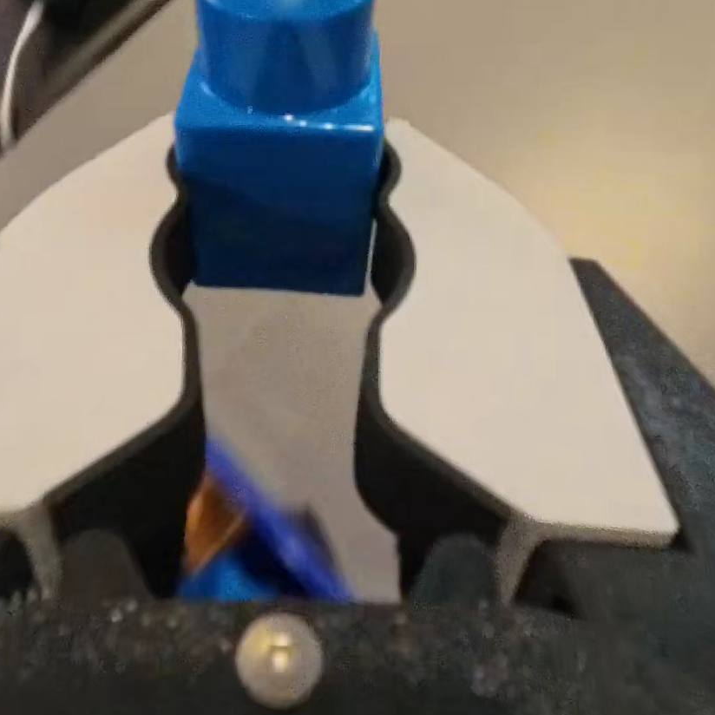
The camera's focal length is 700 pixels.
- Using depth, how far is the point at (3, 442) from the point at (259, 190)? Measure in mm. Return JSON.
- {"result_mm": 54}
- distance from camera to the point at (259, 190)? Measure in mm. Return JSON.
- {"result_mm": 106}
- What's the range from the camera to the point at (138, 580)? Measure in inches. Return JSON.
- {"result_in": 2.5}
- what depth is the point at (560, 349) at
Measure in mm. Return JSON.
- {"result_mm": 85}
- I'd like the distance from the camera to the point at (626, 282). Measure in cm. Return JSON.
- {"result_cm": 37.7}
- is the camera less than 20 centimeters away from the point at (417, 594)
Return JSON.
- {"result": true}
